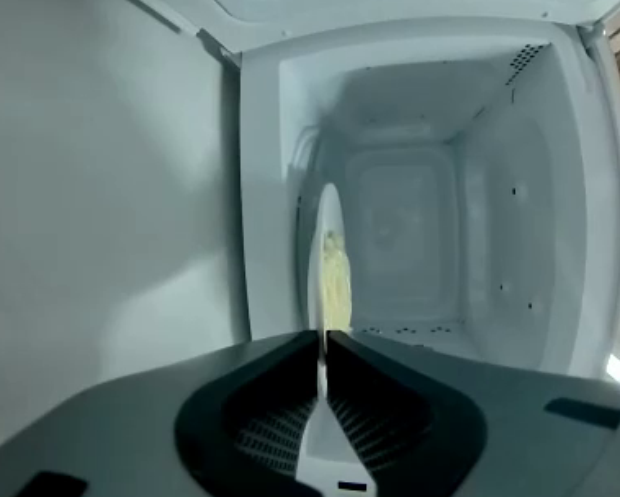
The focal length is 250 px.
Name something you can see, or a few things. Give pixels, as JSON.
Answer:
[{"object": "plate", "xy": [329, 211]}]

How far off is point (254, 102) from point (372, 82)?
0.101 meters

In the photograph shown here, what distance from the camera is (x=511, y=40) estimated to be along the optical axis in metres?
0.092

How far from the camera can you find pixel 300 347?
96mm

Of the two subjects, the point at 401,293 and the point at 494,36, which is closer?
the point at 494,36

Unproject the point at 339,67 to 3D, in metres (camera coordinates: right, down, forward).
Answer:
(0.020, -0.126, 0.144)

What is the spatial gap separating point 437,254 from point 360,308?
0.497 ft

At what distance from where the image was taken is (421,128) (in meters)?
0.287

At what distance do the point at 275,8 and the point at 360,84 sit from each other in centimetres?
10.2

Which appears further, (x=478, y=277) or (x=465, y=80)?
(x=478, y=277)

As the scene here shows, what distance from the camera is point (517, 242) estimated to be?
21.0 cm

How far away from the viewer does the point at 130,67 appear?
2.95 inches

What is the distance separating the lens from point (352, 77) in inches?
6.30

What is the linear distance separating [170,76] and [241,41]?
0.051 meters

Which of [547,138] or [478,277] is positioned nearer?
[547,138]

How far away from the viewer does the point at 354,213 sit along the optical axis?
0.384 m

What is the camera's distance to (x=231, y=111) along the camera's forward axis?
5.90 inches

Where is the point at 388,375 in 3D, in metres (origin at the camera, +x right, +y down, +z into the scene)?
(0.023, 0.039, 0.071)
